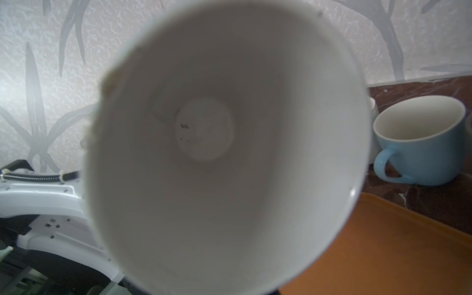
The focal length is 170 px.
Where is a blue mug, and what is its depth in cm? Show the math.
Location: (418, 128)
Opposite edges: (419, 97), (419, 184)
Span in the image = 184 - 97 = 87 px
True span ≈ 11.9 cm
Distance = focal length · true span / span in the image = 170 · 11.9 / 87 = 23.3 cm
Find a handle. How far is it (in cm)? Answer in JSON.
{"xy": [381, 161], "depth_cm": 22.6}
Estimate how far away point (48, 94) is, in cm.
52.6
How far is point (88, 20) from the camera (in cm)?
52.3
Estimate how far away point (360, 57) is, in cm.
48.3
